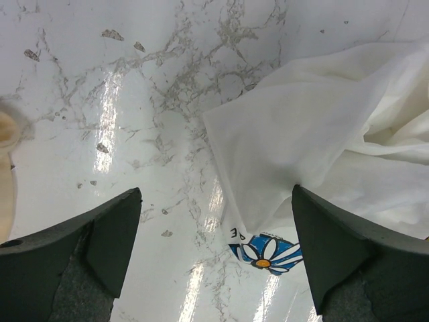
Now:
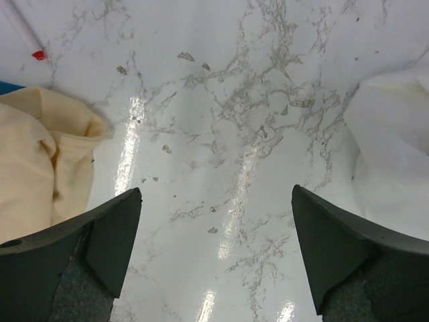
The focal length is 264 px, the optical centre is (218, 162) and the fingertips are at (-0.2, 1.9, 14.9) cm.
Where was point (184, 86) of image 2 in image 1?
[114, 72]
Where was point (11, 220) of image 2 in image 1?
out of view
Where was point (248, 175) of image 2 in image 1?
[201, 172]
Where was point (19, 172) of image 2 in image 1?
out of view
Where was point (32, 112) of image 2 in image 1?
out of view
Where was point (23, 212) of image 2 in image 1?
out of view
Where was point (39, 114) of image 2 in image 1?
out of view
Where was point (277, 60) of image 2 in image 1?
[226, 35]
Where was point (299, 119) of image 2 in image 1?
[258, 106]
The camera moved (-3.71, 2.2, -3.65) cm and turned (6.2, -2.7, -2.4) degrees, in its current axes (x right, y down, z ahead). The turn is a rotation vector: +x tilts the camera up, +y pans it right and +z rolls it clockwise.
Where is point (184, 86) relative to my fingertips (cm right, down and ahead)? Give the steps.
Match in image 1: (114, 72)
Lens distortion: small
Without the rotation = (114, 72) rotated by (-6.2, 2.7, 2.4) degrees = (134, 100)
Disparity in x = 134 - 184 = -50 px
Pixels from centre = 134 - 218 = -84 px
Depth = (focal length * move right - pixels from centre * move ahead) / disparity = (264 * (-3.71) - (-84) * (-3.65)) / (-50) = (-979.44 - 306.6) / (-50) = -1286.04 / (-50) = 25.7 cm
Right of the camera = (x - centre x) * depth / focal length = (184 - 218) * 25.7 / 264 = -3.3 cm
Down from the camera = (y - centre y) * depth / focal length = (86 - 162) * 25.7 / 264 = -7.4 cm
From the fingertips = (right, down, depth) - fingertips = (-3.3, -7.4, 25.7) - (-0.2, 1.9, 14.9) = (-3.1, -9.3, 10.8) cm
Between the fingers? no
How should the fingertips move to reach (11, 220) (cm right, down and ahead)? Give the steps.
Match in image 1: out of view, so can't triangulate
Depth by eye ~ 22.0 cm
Right of the camera ~ -17.6 cm
Down from the camera ~ 4.9 cm
From the fingertips = (right, down, depth) - fingertips = (-17.6, 4.9, 22.0) - (-0.2, 1.9, 14.9) = (-17.4, 3.0, 7.1) cm
Between the fingers? no
